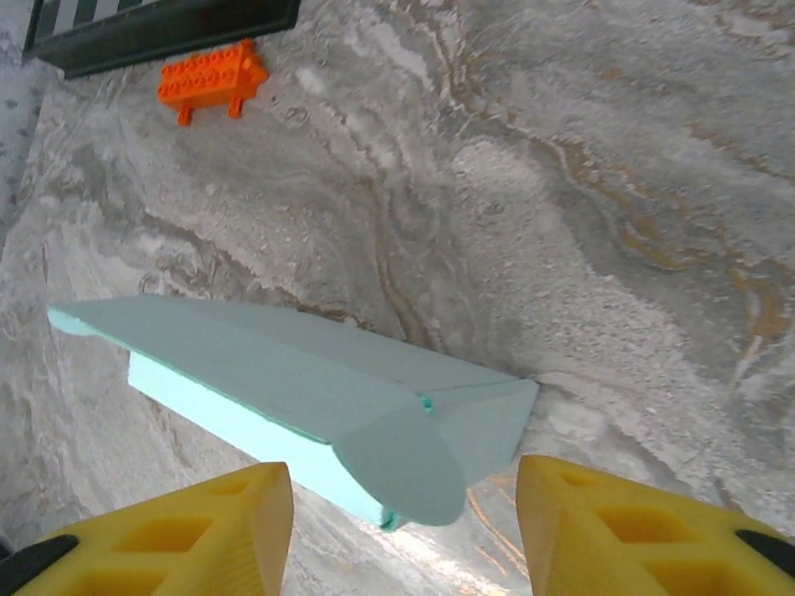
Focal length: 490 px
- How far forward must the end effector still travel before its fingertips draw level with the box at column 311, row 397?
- ~37 mm
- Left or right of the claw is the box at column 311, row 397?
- left
